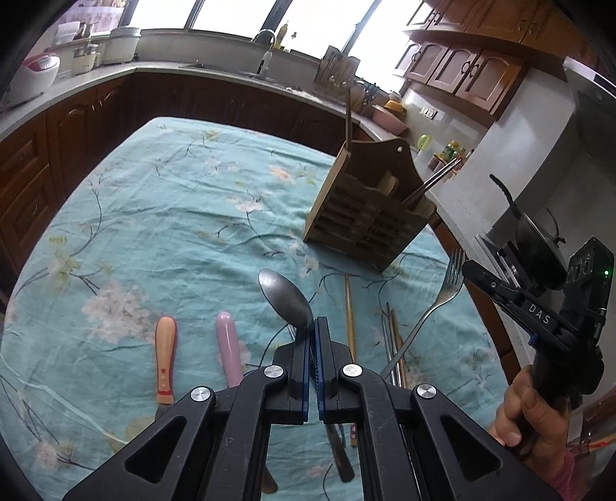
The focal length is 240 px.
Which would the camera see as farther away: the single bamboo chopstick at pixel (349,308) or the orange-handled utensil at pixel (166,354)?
The single bamboo chopstick, I'd say.
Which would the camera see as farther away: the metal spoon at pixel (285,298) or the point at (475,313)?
The point at (475,313), I'd say.
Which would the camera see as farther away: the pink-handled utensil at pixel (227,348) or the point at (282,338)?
The point at (282,338), I'd say.
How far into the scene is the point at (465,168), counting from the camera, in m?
The point at (465,168) sits about 0.971 metres away.
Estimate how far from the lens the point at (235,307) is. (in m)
I'd say 0.238 metres.
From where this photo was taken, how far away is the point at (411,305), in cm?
Close to 36.5 centimetres.
